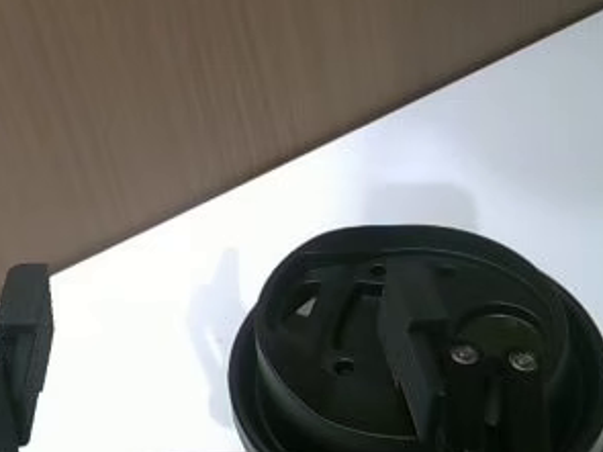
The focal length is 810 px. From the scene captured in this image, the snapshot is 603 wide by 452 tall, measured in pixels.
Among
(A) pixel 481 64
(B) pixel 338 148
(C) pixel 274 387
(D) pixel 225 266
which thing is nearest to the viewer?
(C) pixel 274 387

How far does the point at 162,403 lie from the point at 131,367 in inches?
1.10

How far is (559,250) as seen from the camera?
0.373 m

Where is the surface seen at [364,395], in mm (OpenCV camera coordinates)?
(13, 37, 186)

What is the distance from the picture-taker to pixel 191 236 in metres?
0.422

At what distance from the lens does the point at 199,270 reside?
1.306 feet

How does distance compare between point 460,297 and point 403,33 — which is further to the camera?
point 403,33

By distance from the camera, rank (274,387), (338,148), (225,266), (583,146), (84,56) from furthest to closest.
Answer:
(338,148), (583,146), (225,266), (84,56), (274,387)

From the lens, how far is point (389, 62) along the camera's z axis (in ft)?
1.568

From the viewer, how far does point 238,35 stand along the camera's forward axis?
412 millimetres

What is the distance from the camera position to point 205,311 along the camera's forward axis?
1.223 ft

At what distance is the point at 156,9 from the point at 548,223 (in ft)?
0.686

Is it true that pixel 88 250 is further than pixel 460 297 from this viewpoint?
Yes

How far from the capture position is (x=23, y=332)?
0.155 meters

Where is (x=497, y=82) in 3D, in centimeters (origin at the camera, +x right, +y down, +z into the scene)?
(11.6, -8.7, 49.6)

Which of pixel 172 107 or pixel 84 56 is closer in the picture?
pixel 84 56

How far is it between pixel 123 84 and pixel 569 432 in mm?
272

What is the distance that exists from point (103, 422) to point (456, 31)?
12.29 inches

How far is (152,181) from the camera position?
0.423 m

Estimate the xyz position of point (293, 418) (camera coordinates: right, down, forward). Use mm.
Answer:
(-3, 43, 188)

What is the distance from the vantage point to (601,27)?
0.533 meters

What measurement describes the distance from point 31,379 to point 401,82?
374 mm

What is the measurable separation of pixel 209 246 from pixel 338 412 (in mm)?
237
